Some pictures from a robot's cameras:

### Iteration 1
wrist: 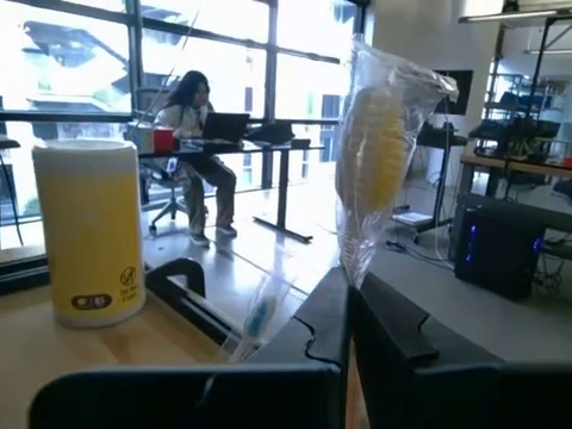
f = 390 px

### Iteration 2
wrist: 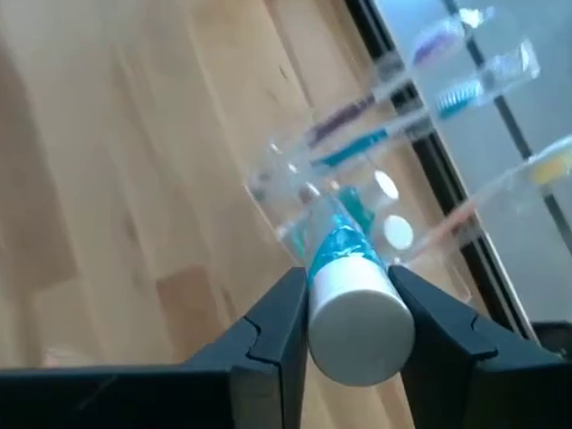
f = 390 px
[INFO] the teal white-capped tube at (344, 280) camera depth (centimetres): 8.4
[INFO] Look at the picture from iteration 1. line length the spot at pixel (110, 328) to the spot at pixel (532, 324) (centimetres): 231.6
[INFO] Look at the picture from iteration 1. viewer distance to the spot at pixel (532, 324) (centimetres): 207.6
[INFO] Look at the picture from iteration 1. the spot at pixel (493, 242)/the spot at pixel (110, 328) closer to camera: spot at pixel (110, 328)
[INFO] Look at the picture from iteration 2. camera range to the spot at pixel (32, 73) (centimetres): 31.0
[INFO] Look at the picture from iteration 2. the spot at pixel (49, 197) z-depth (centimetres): 28.7
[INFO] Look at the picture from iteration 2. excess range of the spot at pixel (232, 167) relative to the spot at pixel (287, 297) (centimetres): 24.9
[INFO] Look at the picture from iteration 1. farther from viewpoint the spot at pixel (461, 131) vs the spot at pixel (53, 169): spot at pixel (461, 131)
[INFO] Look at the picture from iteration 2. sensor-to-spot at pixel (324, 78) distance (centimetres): 38.6
